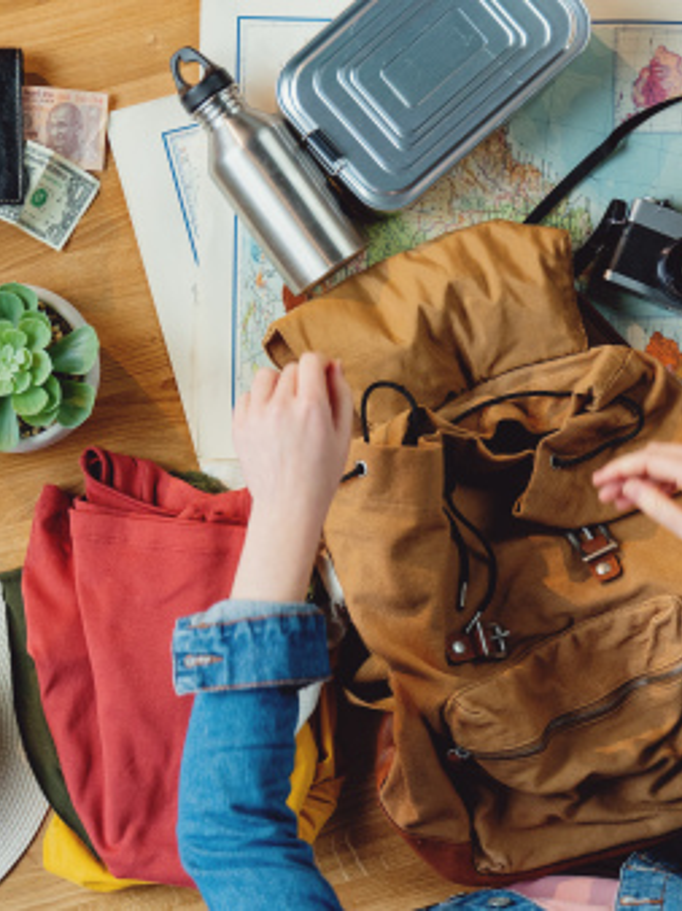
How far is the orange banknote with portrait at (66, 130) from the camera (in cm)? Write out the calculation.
Edge pixels: (83, 90), (84, 170)
True size ≈ 9.0 cm
Apparent size = sqrt((84 - 83)^2 + (170 - 90)^2) = 80 px
Focal length ≈ 1010 px
Distance = focal length * true size / apparent size = 1010 * 9.0 / 80 = 113.6 cm
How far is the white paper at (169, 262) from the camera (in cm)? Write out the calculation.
Edge pixels: (110, 113), (193, 424)
True size ≈ 36.6 cm
Apparent size = sqrt((193 - 110)^2 + (424 - 113)^2) = 322 px
Distance = focal length * true size / apparent size = 1010 * 36.6 / 322 = 114.8 cm
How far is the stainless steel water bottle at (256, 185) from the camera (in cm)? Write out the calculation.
Edge pixels: (180, 48), (336, 276)
True size ≈ 29.3 cm
Apparent size = sqrt((336 - 180)^2 + (276 - 48)^2) = 276 px
Distance = focal length * true size / apparent size = 1010 * 29.3 / 276 = 107.2 cm
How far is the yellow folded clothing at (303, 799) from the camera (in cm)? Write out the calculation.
Edge pixels: (42, 867), (334, 728)
True size ≈ 34.2 cm
Apparent size = sqrt((334 - 42)^2 + (867 - 728)^2) = 323 px
Distance = focal length * true size / apparent size = 1010 * 34.2 / 323 = 106.9 cm
